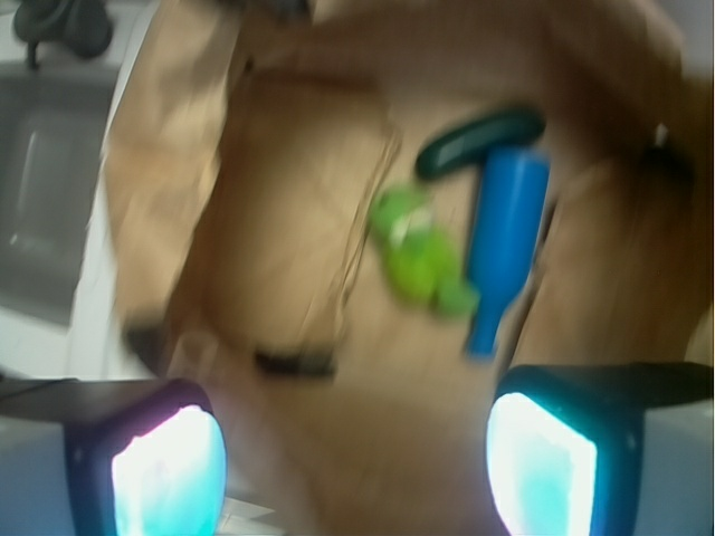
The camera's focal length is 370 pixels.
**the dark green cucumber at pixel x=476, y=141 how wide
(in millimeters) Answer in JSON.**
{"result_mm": 23}

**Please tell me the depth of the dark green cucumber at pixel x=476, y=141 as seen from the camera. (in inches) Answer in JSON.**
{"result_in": 7.5}

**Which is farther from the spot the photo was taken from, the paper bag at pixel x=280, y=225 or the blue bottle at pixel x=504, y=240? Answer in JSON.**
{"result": "paper bag"}

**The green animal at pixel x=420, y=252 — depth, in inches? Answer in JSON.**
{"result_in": 7.1}

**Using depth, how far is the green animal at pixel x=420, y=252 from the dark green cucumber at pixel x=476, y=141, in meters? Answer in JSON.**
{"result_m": 0.068}

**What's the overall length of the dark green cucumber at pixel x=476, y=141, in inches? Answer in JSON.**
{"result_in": 2.8}

